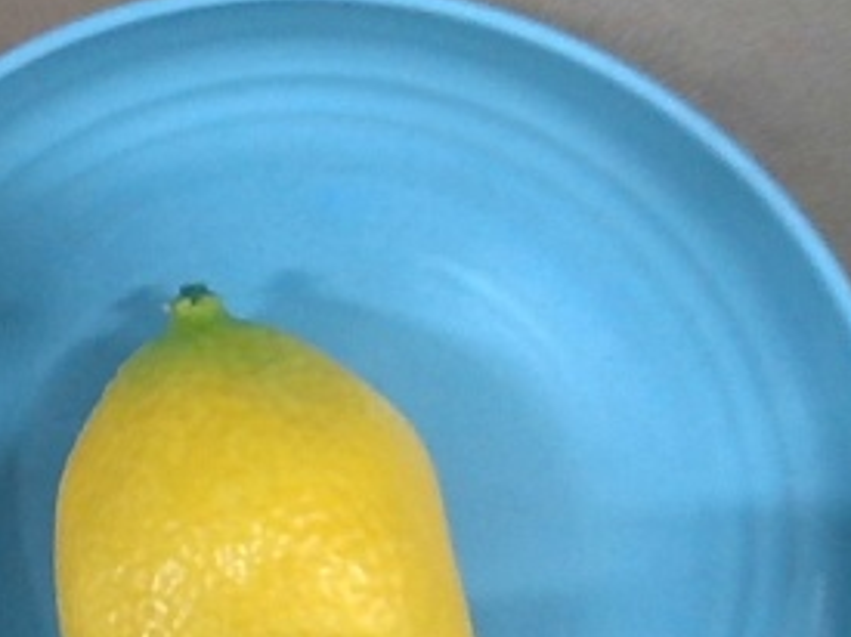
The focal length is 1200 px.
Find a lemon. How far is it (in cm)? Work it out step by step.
Location: (261, 595)
Opposite edges: (59, 635), (452, 551)
Size in pixels = √((452 - 59)² + (635 - 551)²) = 402 px
Real size ≈ 5.5 cm
Depth = focal length × real size / size in pixels = 1200 × 5.5 / 402 = 16.4 cm
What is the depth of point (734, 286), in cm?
19.3
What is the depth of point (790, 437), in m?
0.199
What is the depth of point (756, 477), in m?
0.202
